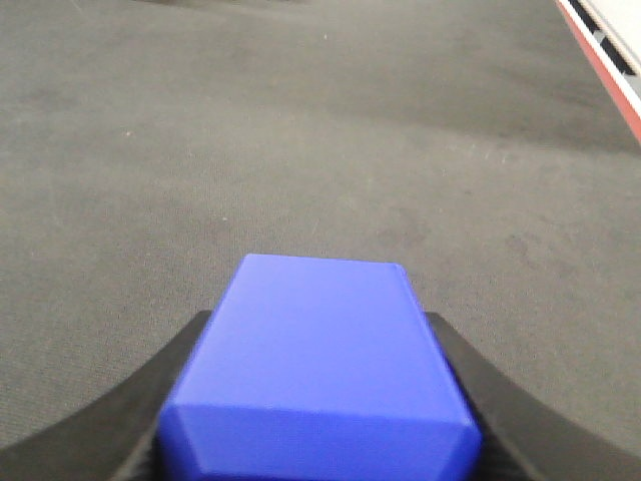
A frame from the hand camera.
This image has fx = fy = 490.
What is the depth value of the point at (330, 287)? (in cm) Depth: 11.6 cm.
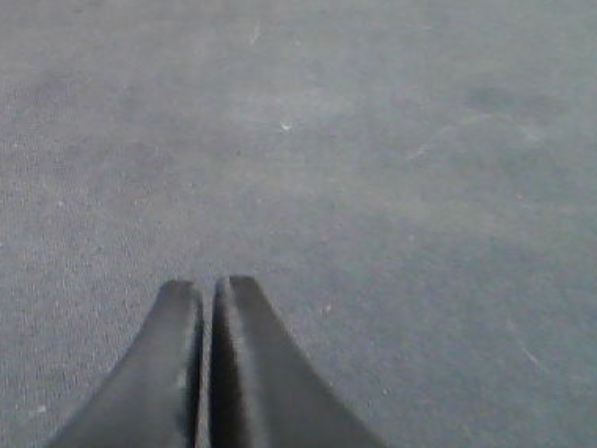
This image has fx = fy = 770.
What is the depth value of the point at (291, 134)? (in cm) Depth: 51.0 cm.
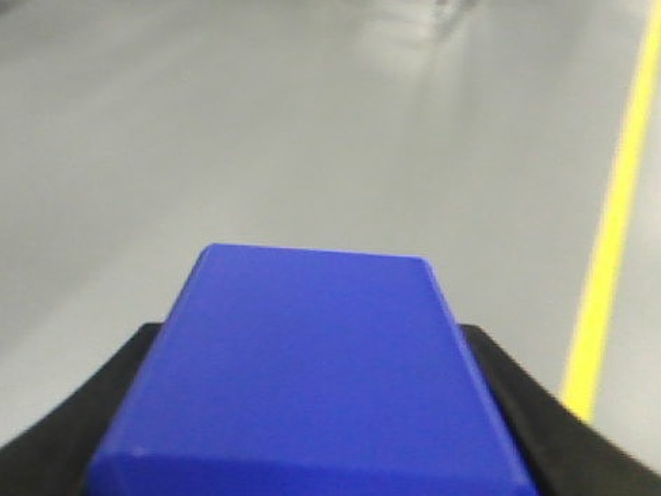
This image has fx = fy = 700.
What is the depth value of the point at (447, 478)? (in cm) Depth: 8.0 cm.
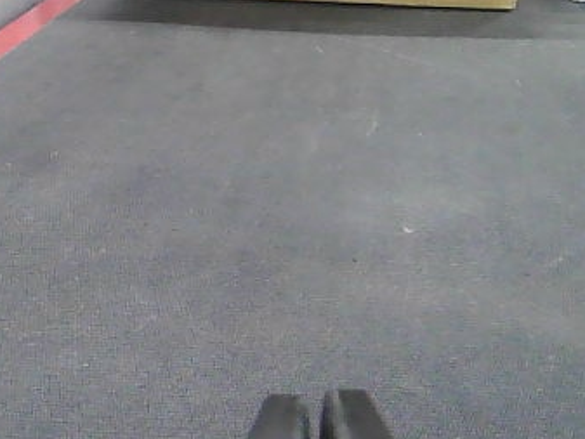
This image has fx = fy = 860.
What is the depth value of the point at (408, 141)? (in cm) Depth: 63.7 cm.
